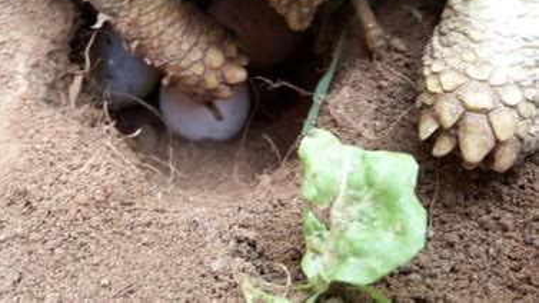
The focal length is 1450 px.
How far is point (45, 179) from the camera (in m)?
0.433
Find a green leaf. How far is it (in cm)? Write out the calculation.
Pixel: (358, 212)
Edges: (332, 135), (369, 283)
Apparent size = sqrt((369 - 332)^2 + (283 - 135)^2) = 153 px
Physical size: about 4.1 cm
Depth = focal length * physical size / apparent size = 1450 * 4.1 / 153 = 38.9 cm
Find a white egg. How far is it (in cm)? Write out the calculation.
Pixel: (205, 115)
Edges: (160, 112), (248, 115)
Apparent size = sqrt((248 - 160)^2 + (115 - 112)^2) = 88 px
Physical size: about 3.1 cm
Depth = focal length * physical size / apparent size = 1450 * 3.1 / 88 = 51.1 cm
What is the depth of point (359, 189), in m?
0.394
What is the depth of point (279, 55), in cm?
52.9
